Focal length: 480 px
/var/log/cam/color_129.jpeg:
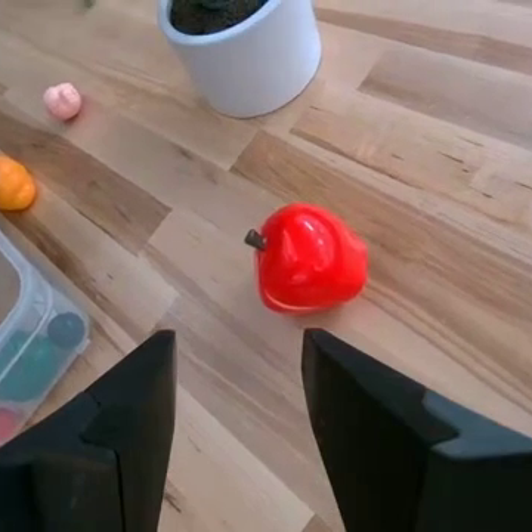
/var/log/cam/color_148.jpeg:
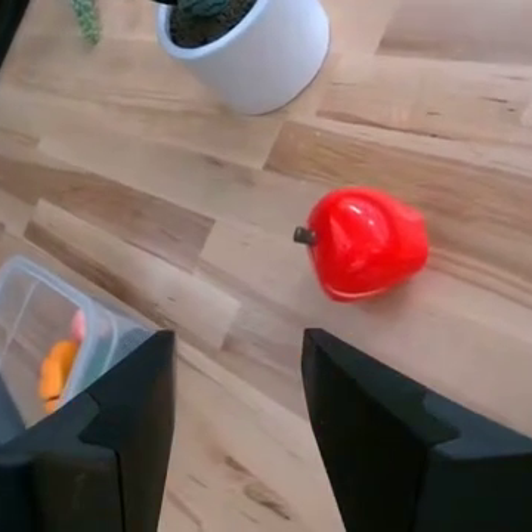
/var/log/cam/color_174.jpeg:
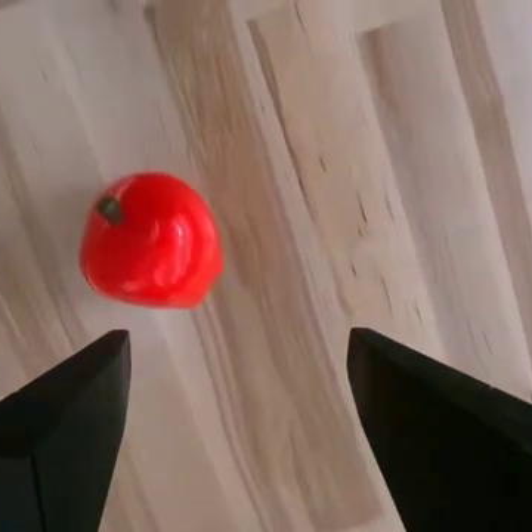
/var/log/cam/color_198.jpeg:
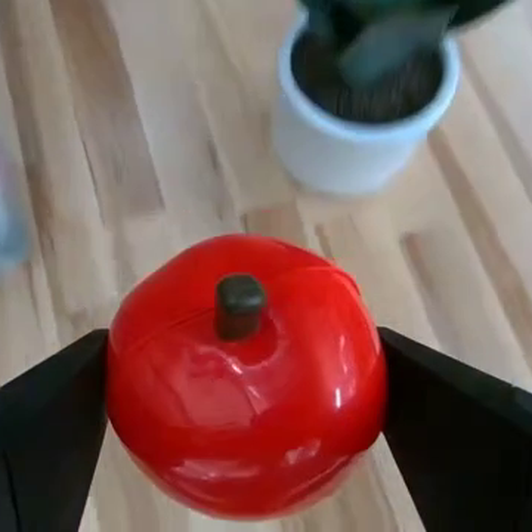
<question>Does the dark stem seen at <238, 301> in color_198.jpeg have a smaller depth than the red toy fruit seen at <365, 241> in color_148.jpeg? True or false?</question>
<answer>True</answer>
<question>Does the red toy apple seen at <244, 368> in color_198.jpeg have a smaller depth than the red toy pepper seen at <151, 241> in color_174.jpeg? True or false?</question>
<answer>True</answer>
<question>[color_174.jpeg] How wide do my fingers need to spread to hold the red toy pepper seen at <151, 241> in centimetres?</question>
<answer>Roughly 5.6 centimeters</answer>
